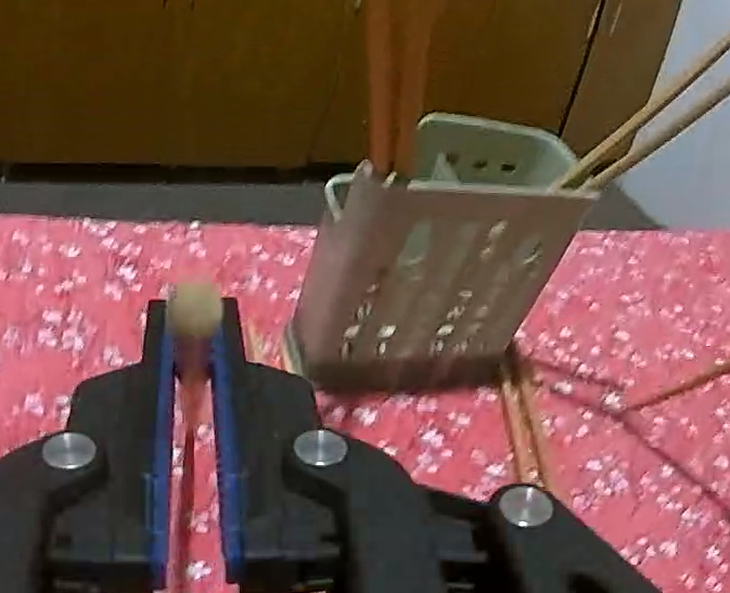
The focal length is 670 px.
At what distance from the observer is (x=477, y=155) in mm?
362

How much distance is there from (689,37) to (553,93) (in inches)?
21.13

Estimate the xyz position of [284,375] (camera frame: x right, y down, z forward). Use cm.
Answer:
(-1.2, 1.2, 9.9)

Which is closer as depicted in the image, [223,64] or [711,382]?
[711,382]

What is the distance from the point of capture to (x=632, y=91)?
6.457 feet

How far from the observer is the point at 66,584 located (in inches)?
2.56

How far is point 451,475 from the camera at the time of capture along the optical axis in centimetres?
35.6

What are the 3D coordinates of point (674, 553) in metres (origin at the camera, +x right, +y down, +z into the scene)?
(0.190, 0.158, 0.347)

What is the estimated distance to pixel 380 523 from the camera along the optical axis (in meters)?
0.072

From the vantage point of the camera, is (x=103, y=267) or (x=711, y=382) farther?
(x=711, y=382)

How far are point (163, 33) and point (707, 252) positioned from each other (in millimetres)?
1146

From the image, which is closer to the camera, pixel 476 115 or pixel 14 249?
pixel 14 249

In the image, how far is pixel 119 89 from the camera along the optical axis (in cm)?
133.7

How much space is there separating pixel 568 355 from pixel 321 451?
1.343ft

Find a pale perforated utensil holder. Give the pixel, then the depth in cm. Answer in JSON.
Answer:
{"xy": [434, 263], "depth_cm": 32.9}

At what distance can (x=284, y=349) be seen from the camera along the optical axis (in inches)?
15.35

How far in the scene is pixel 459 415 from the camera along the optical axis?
0.391 meters

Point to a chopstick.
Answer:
[195, 312]

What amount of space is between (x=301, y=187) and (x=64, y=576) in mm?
1673
